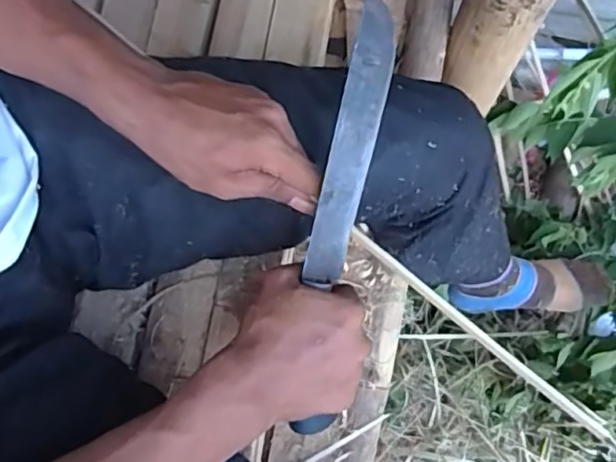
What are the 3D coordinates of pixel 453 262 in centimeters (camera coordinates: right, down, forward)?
(14.5, 3.1, 60.6)

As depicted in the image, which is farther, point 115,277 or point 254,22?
point 254,22

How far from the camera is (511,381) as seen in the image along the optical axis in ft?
3.278

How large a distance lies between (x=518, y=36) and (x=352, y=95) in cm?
28.0

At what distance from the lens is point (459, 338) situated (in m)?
1.078

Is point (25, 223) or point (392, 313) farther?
point (392, 313)

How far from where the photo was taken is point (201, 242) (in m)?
0.454

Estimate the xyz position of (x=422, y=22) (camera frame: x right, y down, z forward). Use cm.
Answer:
(11.9, -21.7, 63.6)

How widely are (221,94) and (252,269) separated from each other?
6.26 inches

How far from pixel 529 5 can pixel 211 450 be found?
0.445 metres

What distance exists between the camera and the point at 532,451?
107.2cm

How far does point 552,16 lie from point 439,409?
90.3 centimetres

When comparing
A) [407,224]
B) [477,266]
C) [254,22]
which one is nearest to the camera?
[407,224]

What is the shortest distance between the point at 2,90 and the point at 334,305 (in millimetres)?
263

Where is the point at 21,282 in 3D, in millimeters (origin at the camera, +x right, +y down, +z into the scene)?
(-189, 34, 415)

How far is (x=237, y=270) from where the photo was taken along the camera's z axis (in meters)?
0.499

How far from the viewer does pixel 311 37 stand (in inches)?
22.37

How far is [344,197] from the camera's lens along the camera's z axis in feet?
1.318

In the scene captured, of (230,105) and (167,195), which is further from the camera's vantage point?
(167,195)

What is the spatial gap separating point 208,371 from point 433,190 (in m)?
0.220

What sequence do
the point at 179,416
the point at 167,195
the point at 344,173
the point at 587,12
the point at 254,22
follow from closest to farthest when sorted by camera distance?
the point at 179,416, the point at 344,173, the point at 167,195, the point at 254,22, the point at 587,12

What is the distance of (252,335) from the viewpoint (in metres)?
0.394

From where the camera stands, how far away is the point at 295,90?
45.3cm
